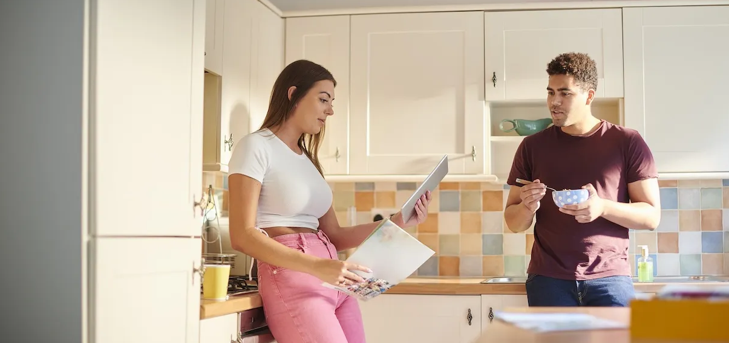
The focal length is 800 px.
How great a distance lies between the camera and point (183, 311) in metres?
2.16

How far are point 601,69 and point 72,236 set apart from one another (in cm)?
260

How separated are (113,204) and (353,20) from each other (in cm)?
217

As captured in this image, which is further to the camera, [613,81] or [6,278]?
[613,81]

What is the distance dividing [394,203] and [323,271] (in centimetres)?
189

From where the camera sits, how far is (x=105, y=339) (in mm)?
1767

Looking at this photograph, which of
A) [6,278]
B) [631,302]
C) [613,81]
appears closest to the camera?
[631,302]

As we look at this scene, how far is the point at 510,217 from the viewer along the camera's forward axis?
2.80 m

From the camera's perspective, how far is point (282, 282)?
91.8 inches

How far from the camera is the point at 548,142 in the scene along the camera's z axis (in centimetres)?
278

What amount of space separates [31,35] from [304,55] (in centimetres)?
207

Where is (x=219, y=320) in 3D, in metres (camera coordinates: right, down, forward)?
(-0.43, 0.45, 2.36)

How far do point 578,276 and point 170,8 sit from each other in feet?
4.97

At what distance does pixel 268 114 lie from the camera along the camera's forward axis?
8.33ft

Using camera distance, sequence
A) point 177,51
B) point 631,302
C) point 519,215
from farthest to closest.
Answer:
point 519,215 → point 177,51 → point 631,302

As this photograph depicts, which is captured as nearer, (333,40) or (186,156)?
(186,156)

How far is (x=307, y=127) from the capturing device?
2.52 meters

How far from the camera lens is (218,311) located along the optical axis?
2.33 metres

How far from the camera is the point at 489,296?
333 cm

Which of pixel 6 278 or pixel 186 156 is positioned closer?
pixel 6 278

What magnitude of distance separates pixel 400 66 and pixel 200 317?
1.83m

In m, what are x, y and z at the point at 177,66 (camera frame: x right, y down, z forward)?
(-0.51, -0.29, 2.17)

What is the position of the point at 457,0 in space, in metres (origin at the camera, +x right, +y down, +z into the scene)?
(0.47, -0.87, 4.03)
